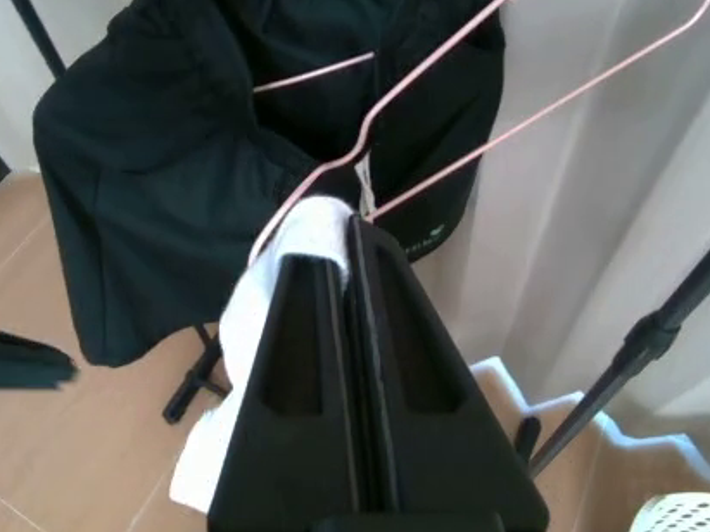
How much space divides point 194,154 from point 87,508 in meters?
1.08

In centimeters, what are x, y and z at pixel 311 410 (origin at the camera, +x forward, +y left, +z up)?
(8.9, 0.7, -2.3)

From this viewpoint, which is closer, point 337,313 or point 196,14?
point 337,313

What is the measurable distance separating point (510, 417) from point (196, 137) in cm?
106.0

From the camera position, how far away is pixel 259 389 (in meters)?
0.09

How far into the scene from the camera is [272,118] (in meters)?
0.55

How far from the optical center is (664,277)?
0.88 m

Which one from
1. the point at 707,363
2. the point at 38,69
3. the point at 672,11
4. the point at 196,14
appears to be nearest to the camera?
the point at 196,14

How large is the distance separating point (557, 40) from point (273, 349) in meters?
0.66

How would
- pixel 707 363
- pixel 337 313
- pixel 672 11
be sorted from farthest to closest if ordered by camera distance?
pixel 707 363, pixel 672 11, pixel 337 313

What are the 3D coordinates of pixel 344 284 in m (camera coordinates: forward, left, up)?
(0.119, 0.002, -0.004)

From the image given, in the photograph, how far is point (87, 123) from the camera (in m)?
0.46

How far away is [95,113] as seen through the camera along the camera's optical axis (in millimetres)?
458

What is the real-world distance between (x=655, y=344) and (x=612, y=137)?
306 mm

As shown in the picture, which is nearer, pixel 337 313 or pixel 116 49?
pixel 337 313

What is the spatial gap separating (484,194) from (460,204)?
9.0 centimetres

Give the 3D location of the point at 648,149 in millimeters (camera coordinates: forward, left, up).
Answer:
(692, -341, 136)

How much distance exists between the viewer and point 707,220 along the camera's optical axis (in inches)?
30.54

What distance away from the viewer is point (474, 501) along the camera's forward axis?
0.252ft

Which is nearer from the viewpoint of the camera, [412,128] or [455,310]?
[412,128]

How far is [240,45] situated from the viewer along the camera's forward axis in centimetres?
49.1

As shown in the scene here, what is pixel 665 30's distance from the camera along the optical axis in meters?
0.60

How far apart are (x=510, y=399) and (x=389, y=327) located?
1.31 m
